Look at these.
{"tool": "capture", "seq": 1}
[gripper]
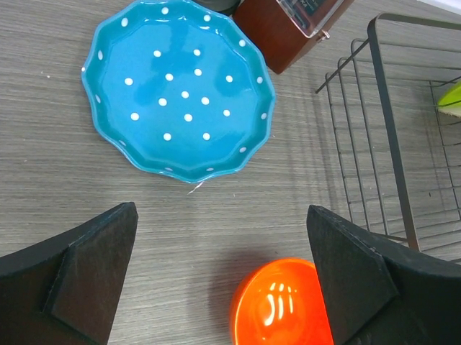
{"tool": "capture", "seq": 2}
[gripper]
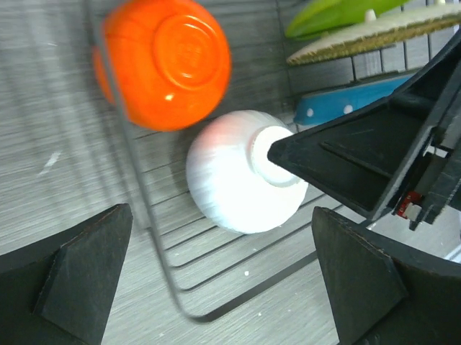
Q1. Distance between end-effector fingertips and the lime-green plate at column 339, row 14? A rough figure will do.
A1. 0.23 metres.

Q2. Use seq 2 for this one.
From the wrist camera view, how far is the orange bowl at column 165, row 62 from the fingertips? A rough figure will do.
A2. 0.12 metres.

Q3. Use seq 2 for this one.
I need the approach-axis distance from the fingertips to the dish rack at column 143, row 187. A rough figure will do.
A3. 0.10 metres.

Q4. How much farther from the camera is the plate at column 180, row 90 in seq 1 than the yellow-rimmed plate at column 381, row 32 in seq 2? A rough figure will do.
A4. 0.08 metres.

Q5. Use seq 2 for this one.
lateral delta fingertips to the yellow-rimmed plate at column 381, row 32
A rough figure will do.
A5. 0.13 metres right.

